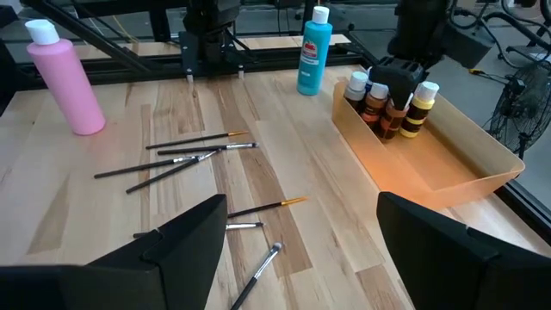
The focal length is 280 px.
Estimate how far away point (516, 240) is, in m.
0.371
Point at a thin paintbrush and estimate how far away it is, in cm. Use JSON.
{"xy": [236, 133], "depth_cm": 47.2}
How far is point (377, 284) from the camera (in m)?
0.313
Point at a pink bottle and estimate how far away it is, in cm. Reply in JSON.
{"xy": [52, 52], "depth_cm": 34.9}
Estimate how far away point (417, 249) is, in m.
0.081
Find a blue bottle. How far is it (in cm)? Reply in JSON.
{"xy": [318, 29], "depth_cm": 48.8}
